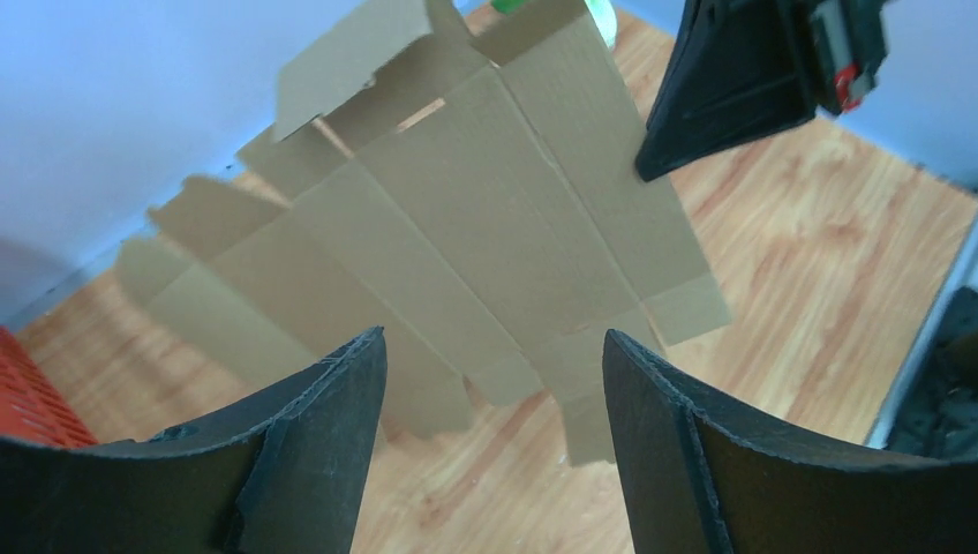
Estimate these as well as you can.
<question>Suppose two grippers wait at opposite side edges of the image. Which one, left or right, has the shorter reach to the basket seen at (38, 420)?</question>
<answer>left</answer>
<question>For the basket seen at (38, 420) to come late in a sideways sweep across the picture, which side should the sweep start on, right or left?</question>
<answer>right</answer>
